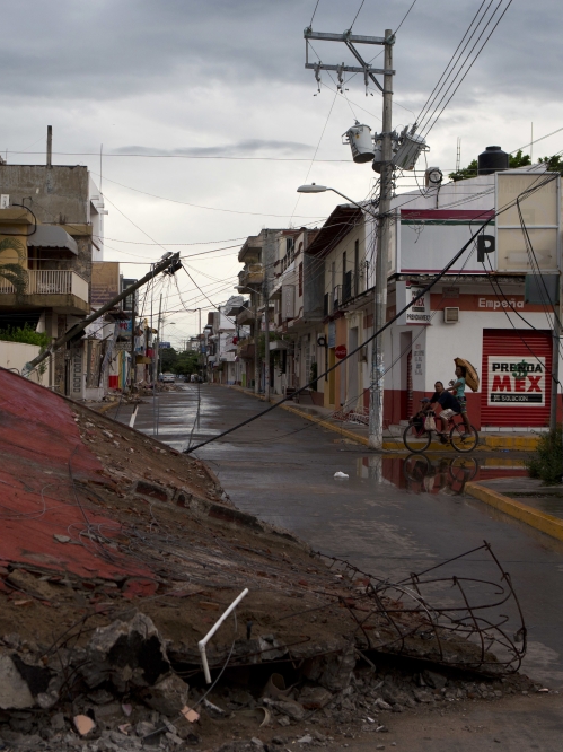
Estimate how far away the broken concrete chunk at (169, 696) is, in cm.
417.6
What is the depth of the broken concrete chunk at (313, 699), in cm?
456.2
